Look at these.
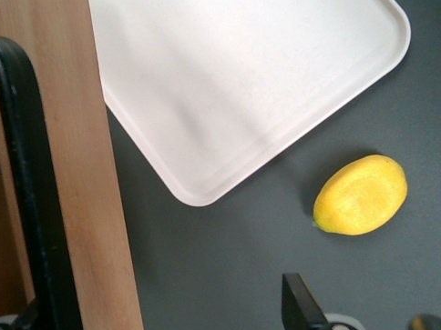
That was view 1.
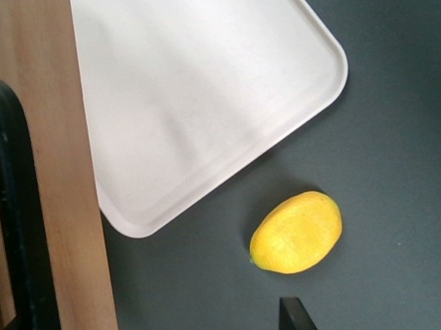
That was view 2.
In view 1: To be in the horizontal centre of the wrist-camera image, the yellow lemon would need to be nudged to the left.
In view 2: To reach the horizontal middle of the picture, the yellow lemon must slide left.
